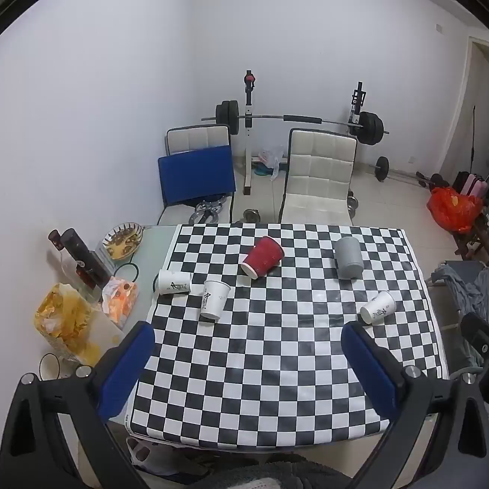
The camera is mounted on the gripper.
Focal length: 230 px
Sweeping a sheet leftward across the whole view, which ends up covered last: the red cup near (267, 253) or the white paper cup near (381, 306)?
the red cup
In which direction, rightward or leftward from the camera, would a sideways sweep of the white paper cup near (381, 306) bring it into contact with the red cup near (267, 253)?
leftward
